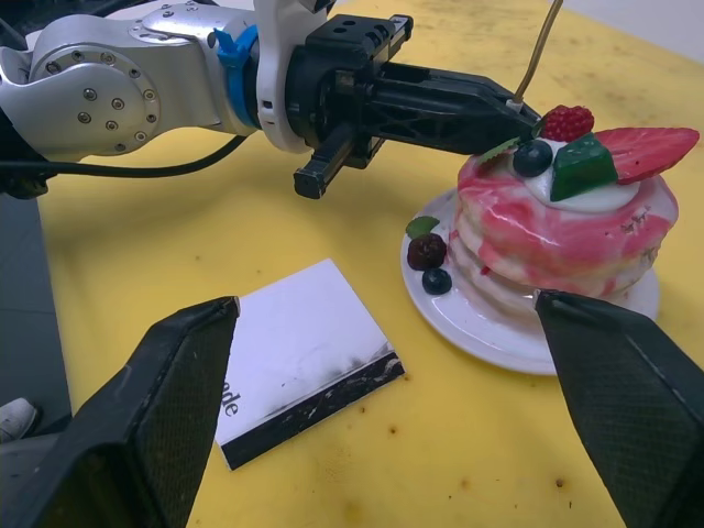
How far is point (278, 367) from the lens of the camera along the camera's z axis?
0.646 ft

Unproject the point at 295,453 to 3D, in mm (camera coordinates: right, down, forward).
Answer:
(-25, 80, 179)

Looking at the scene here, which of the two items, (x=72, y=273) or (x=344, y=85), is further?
(x=72, y=273)

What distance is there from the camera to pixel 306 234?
0.253m

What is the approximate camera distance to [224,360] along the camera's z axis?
94 millimetres

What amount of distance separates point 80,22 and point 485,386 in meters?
0.256

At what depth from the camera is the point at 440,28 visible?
0.419 meters

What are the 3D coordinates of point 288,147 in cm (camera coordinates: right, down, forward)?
(-3.2, -5.7, 21.3)

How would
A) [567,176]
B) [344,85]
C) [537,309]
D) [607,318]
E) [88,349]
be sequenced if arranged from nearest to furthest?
[607,318] < [537,309] < [567,176] < [344,85] < [88,349]

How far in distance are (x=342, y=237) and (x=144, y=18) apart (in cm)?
15.2

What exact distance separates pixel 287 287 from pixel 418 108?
4.28 inches

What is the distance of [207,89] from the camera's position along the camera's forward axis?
0.216 metres

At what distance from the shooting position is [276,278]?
235 mm

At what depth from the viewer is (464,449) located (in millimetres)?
175

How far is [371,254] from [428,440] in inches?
4.06

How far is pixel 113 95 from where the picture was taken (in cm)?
20.4

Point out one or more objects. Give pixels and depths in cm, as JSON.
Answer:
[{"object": "plate", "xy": [484, 320], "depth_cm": 19.6}]

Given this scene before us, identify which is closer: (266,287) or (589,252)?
(589,252)
